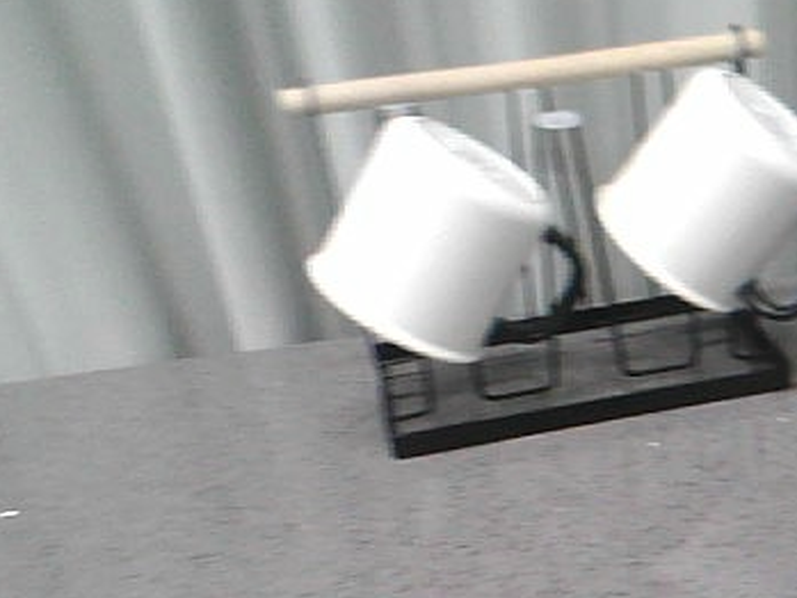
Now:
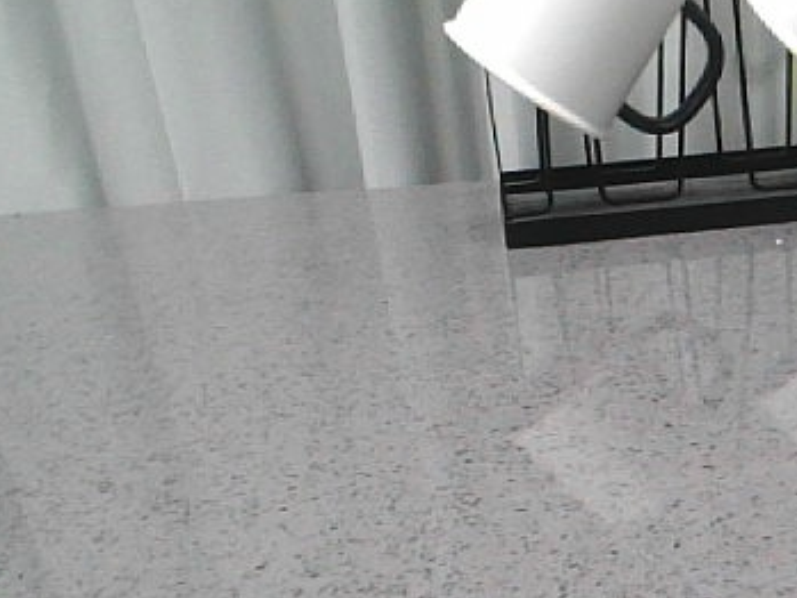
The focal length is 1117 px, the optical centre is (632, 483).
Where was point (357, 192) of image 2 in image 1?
[232, 357]
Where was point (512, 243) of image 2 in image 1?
[399, 450]
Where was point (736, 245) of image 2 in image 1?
[613, 450]
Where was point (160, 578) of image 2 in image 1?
out of view
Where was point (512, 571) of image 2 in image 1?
out of view
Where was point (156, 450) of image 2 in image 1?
out of view
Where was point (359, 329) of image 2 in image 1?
out of view
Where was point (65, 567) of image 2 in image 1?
out of view
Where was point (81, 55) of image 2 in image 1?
out of view
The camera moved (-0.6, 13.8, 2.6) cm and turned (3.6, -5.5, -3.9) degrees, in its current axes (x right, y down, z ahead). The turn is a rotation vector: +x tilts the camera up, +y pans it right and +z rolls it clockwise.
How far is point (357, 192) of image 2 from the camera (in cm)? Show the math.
In image 1: (232, 357)
Lens distortion: small
With the camera's turn undone = (232, 357) rotated by (-3.6, 5.5, 3.9) degrees = (358, 408)
Shift in y = 408 - 192 = 216 px
Pixels from centre = 408 - 483 = -75 px
Depth = (focal length * move down - pixels from centre * move ahead) / shift = (1117 * 13.8 - (-75) * 2.6) / 216 = (15414.6 - (-195)) / 216 = 15609.6 / 216 = 72.3 cm
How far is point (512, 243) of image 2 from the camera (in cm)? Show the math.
In image 1: (399, 450)
Lens distortion: small
With the camera's turn undone = (399, 450) rotated by (-3.6, 5.5, 3.9) degrees = (509, 508)
Shift in y = 508 - 243 = 265 px
Pixels from centre = 508 - 483 = 25 px
Depth = (focal length * move down - pixels from centre * move ahead) / shift = (1117 * 13.8 - 25 * 2.6) / 265 = (15414.6 - 65) / 265 = 15349.6 / 265 = 57.9 cm
